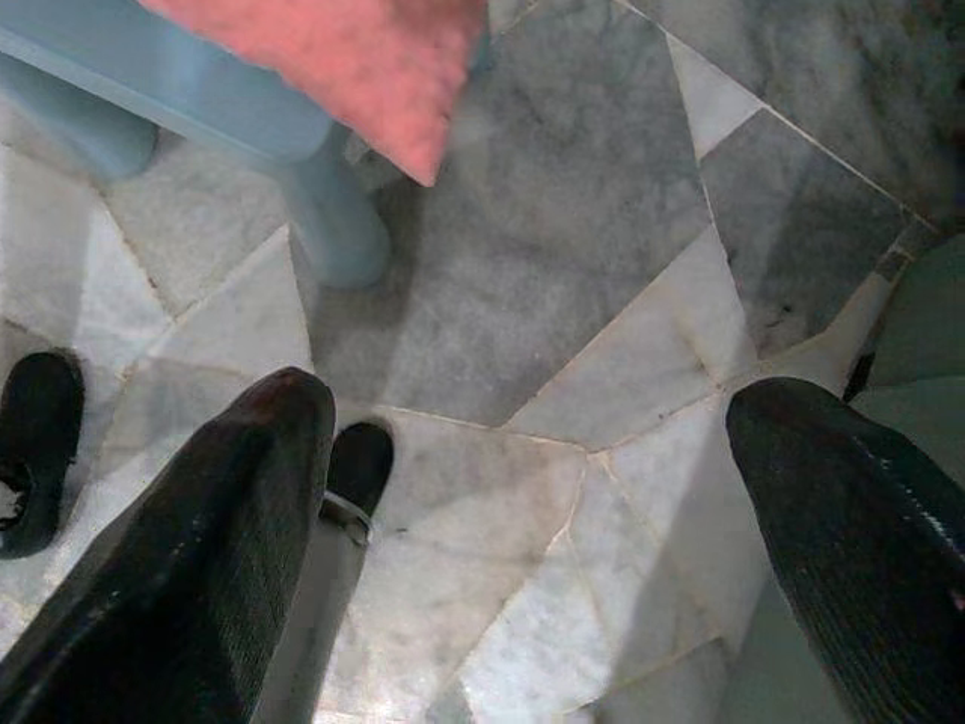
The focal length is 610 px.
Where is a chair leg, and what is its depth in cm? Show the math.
Position in the image: (340, 230)
Edges: (294, 230), (368, 199)
Size in pixels = sqrt((368 - 294)^2 + (230 - 199)^2) = 80 px
Actual size: about 6.7 cm
Depth = focal length * actual size / size in pixels = 610 * 6.7 / 80 = 51.1 cm
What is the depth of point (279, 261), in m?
0.631
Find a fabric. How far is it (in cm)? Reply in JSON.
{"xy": [380, 64], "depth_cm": 29.5}
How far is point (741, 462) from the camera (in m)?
0.099
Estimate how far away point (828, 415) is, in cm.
8.1
